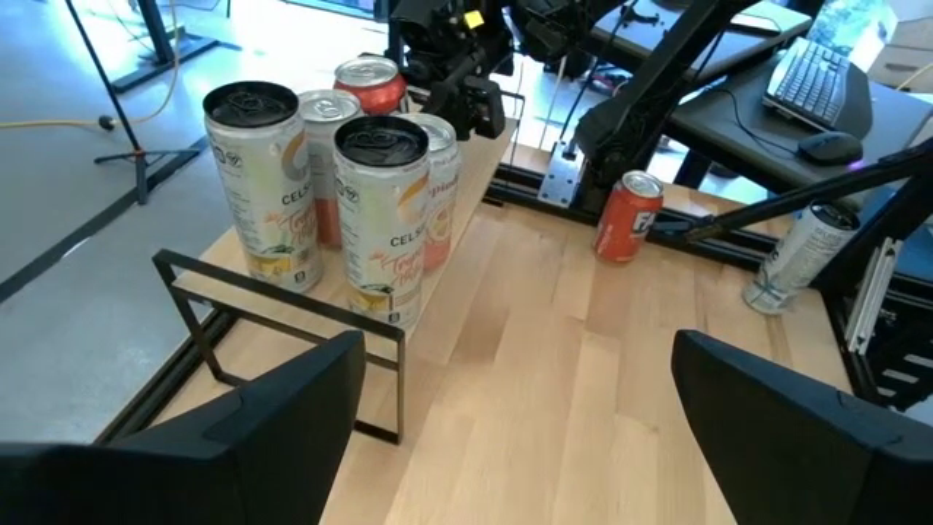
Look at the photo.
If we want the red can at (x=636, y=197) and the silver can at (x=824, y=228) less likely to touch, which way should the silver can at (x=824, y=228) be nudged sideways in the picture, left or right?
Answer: Right.
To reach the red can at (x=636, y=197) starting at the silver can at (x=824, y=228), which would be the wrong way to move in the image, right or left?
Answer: Right.
